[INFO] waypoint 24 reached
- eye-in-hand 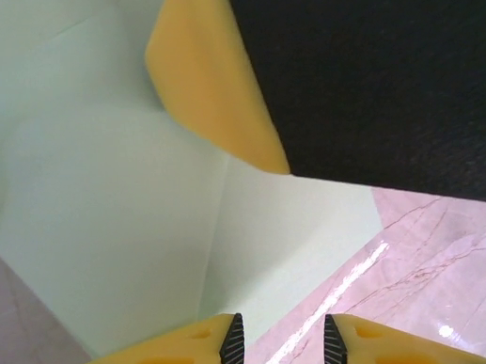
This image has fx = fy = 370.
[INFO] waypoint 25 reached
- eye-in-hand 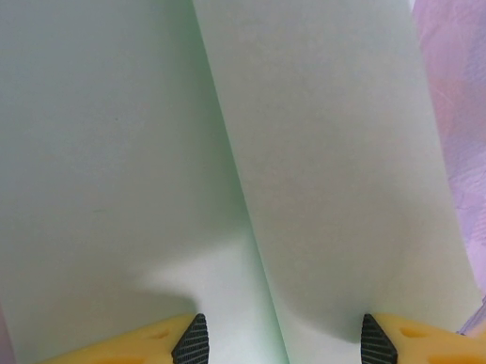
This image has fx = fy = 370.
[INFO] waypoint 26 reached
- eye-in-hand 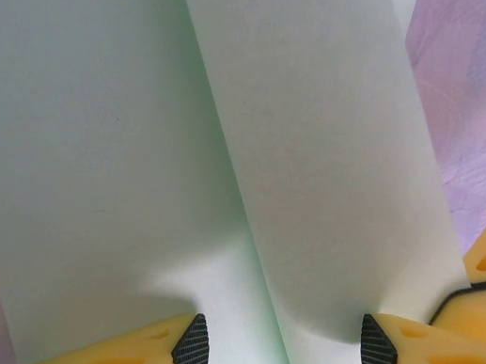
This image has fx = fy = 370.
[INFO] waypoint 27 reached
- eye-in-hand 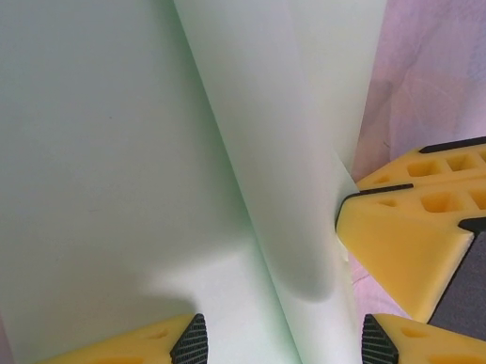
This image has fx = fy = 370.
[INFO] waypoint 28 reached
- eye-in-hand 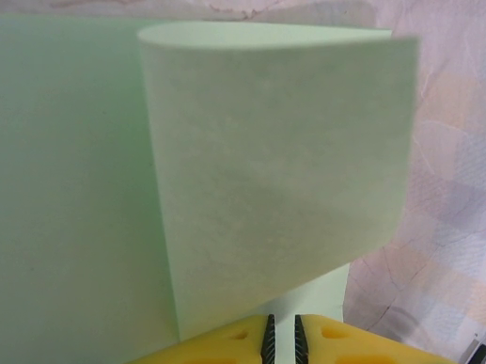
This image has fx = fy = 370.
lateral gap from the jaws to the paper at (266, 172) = left: 0.4 centimeters
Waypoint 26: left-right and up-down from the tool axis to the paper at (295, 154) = right: 0.3 centimeters; up: 4.5 centimeters
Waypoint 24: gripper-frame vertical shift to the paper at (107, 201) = up: 3.5 centimeters
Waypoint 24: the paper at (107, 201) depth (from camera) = 8.2 centimeters
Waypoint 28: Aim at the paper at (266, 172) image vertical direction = up
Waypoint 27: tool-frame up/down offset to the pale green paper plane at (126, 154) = up: 5.0 centimeters
